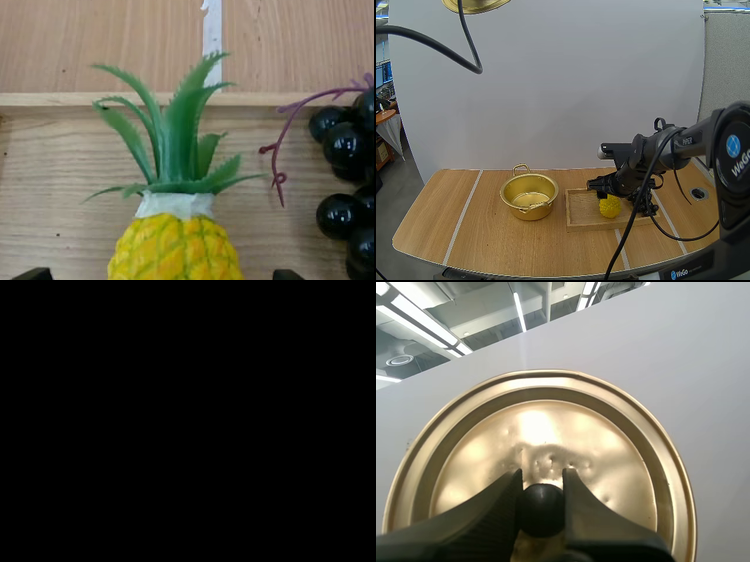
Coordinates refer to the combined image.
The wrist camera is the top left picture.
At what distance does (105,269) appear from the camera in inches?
7.55

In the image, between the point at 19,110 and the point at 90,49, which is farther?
the point at 90,49

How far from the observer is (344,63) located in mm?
235

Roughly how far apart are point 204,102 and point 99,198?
84mm

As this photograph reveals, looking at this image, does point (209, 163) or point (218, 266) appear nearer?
point (218, 266)

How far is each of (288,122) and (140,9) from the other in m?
0.135

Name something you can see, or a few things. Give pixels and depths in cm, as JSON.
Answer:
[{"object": "tray", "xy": [24, 187], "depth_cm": 21.5}]

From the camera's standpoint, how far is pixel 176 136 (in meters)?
0.158

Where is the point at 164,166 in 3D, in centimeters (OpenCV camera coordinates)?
(-0.9, 1.1, 15.9)

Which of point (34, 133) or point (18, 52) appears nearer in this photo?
point (34, 133)

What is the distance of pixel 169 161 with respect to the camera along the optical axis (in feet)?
0.519

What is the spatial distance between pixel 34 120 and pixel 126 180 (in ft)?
0.223

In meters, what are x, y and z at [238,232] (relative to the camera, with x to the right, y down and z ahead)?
(0.026, 0.047, 0.192)

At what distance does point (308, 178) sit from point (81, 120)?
130 mm

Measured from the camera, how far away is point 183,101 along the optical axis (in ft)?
0.511

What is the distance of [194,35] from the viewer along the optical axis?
0.839 feet

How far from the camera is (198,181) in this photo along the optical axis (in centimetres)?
15.1

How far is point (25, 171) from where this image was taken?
0.718 ft
